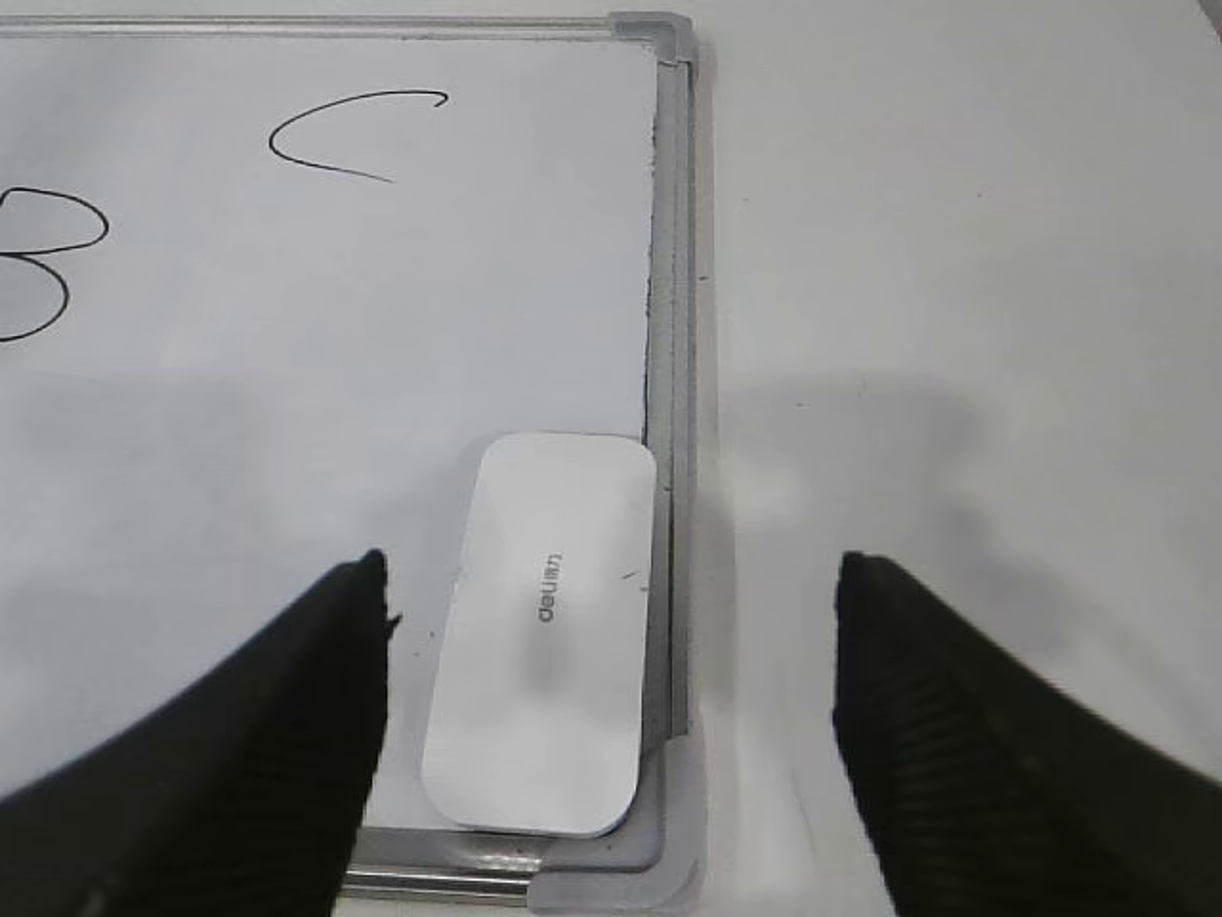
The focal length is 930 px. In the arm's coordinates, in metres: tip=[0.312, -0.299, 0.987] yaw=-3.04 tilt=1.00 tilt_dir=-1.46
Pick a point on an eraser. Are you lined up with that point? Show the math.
Eraser: pixel (545, 633)
Spot straight below the gripper: (603, 856)
Error right in the image ≈ -0.017 m
Error up in the image ≈ 0.058 m
Image right, in the arm's axes = (cos(yaw), sin(yaw)) = (cos(-3.04), sin(-3.04)) = (-0.995, -0.101)
Image up, in the arm's axes = (-sin(yaw), cos(yaw)) = (0.101, -0.995)
Move = error right × image right + error up × image up = -0.017 × (-0.995, -0.101) + 0.058 × (0.101, -0.995) = (0.023, -0.056) m
New position = tip + move = (0.312, -0.299) + (0.023, -0.056) = (0.335, -0.355) m
Distance to move = √(0.023² + (-0.056)²) = 0.061 m
Lined up (within 0.02 m)? 0.061 ≥ 0.02, so no
